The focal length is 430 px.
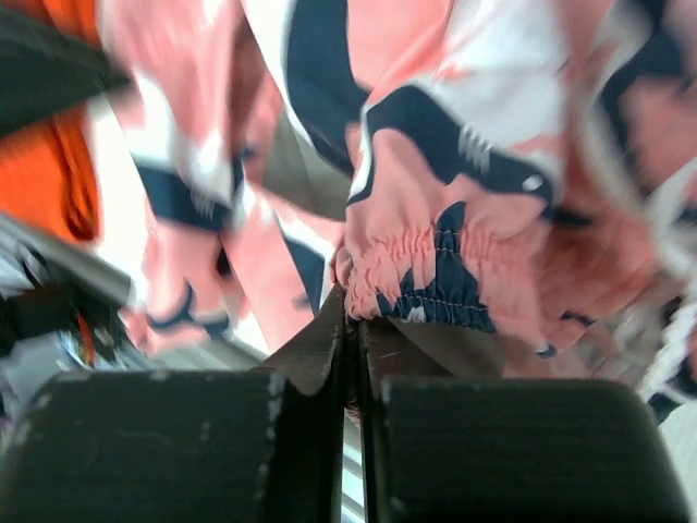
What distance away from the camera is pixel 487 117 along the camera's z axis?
0.135m

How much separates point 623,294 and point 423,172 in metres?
0.108

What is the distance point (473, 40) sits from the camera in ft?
0.441

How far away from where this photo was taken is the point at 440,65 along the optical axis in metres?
0.138

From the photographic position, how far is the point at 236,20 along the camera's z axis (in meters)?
0.194

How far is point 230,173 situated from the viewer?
0.233 metres

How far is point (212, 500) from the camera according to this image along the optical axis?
1.38 inches

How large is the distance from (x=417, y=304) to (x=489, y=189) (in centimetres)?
4.5

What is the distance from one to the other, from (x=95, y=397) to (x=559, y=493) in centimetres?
4.1

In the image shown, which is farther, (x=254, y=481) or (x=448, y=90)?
(x=448, y=90)

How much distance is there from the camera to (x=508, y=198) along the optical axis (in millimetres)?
138

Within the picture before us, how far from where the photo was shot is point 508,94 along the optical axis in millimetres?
134

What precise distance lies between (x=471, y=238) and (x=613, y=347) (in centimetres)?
10.4

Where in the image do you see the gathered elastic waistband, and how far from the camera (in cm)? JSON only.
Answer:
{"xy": [436, 272], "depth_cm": 13.5}

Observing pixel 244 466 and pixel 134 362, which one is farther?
pixel 134 362

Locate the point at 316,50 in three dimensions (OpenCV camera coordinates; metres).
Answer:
(-0.011, -0.089, 0.176)

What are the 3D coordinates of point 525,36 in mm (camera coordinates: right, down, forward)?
(58, -71, 131)

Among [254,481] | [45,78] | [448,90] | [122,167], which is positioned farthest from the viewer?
[122,167]
